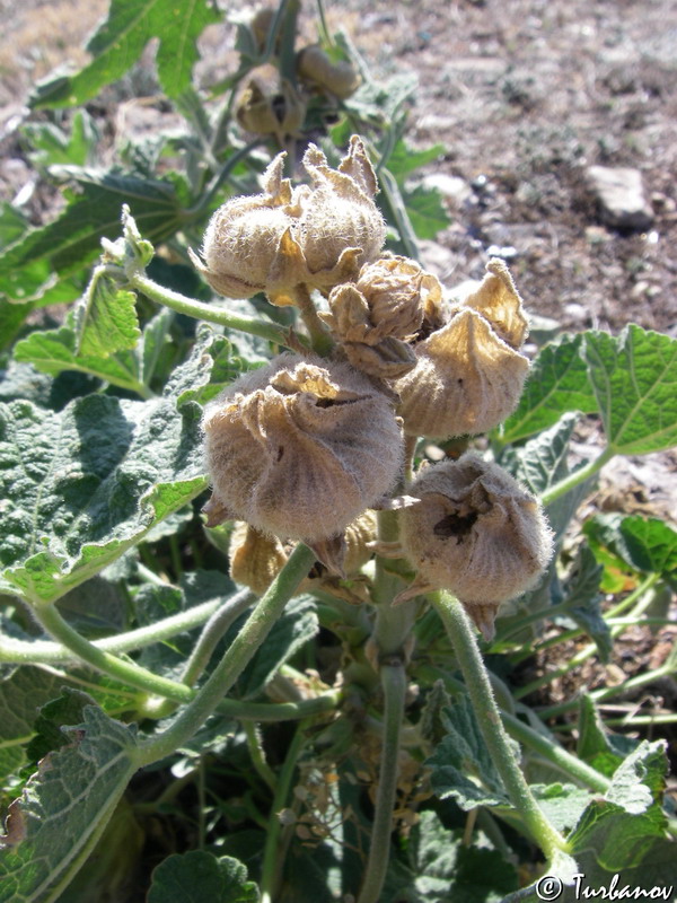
1. camera to the small stone at pixel column 620, row 198 distance pls
35.9 centimeters
2. What's the difference between how far the fuzzy leaf at pixel column 68, row 358 is and how far the green stem at pixel column 495, row 725 is from the camera?
5.7 centimeters
3. Of the ribbed seed capsule at pixel column 300, row 447 and the spot at pixel column 95, row 597, which is a longer way from the camera?
the spot at pixel column 95, row 597
4. Would you say the spot at pixel column 560, row 167 lies more than 30 centimeters from where the camera is?
yes
5. Please give distance of the fuzzy leaf at pixel column 68, row 358 from the spot at pixel column 622, row 415.
9.7 centimeters
